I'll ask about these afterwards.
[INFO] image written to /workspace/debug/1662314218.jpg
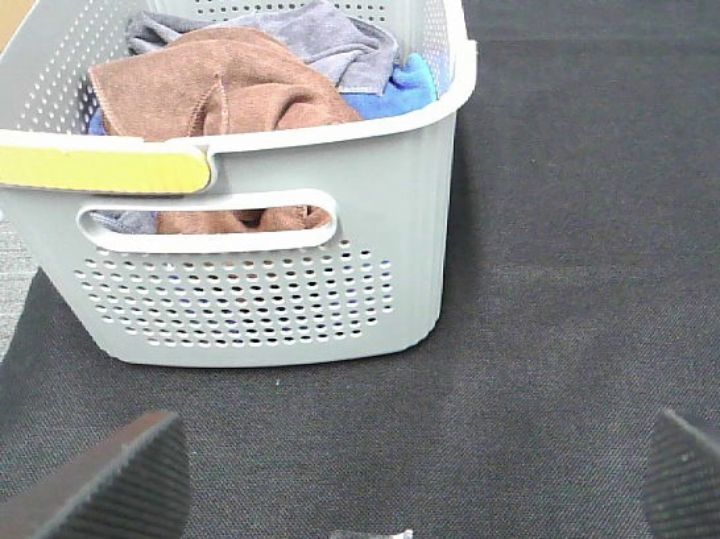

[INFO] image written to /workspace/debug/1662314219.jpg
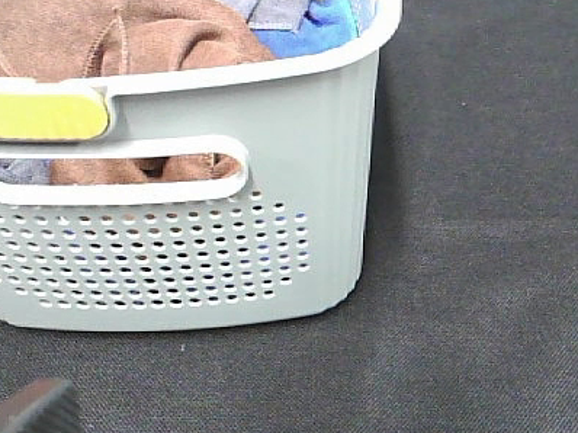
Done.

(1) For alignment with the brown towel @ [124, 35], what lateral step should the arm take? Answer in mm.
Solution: Left by 109 mm.
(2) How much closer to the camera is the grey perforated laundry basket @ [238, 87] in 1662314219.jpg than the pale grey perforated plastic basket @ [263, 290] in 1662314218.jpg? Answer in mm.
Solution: 70 mm.
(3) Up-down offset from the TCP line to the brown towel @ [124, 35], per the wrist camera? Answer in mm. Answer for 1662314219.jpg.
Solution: Up by 40 mm.
